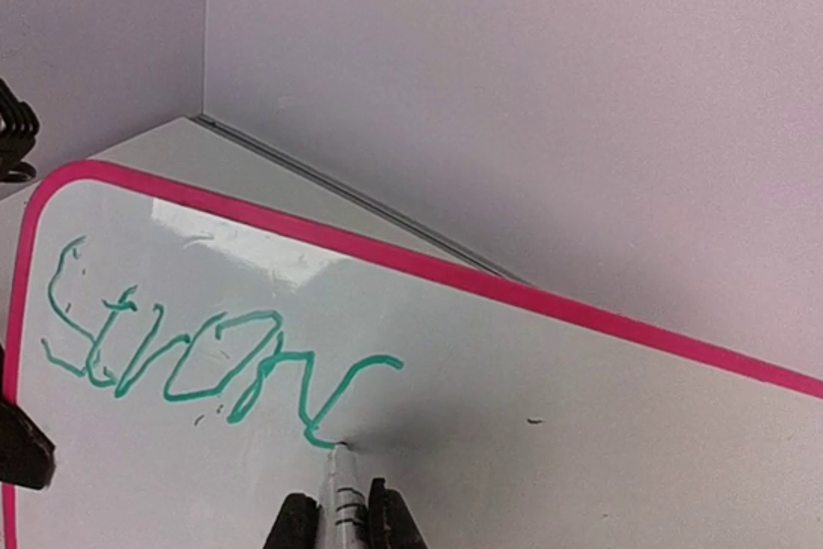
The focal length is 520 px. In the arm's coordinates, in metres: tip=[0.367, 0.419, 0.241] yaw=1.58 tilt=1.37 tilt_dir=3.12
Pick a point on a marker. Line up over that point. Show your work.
Marker: pixel (346, 512)
Going straight down, the gripper lands at: (351, 512)
Gap right in the picture ≈ -0.003 m
Gap up in the picture ≈ -0.005 m
Picture right, in the arm's axes = (cos(yaw), sin(yaw)) = (cos(1.58), sin(1.58)) = (-0.009, 1.000)
Picture up, in the arm's axes = (-sin(yaw), cos(yaw)) = (-1.000, -0.009)
Move = gap right · picture right + gap up · picture up = -0.003 · (-0.009, 1.000) + (-0.005) · (-1.000, -0.009) = (0.005, -0.003) m
Target = tip + move = (0.367, 0.419) + (0.005, -0.003) = (0.372, 0.416) m
Distance to move = √(0.005² + (-0.003)²) = 0.006 m
Lined up already (within 0.02 m)? 0.006 < 0.02, so yes
